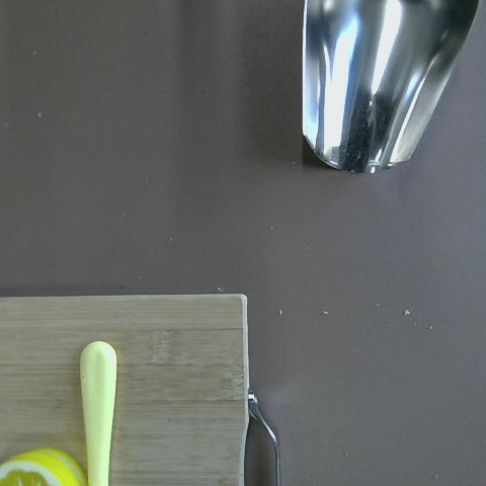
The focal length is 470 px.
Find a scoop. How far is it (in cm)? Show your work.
Position in the image: (379, 56)
Edges: (303, 86), (444, 86)
Apparent span = 444 − 303 = 141 px
Actual span ≈ 8.9 cm
Depth = focal length × actual span ÷ apparent span = 470 × 8.9 ÷ 141 = 29.7 cm
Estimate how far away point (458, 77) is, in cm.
30.4
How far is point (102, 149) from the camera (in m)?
0.32
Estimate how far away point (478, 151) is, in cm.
30.3
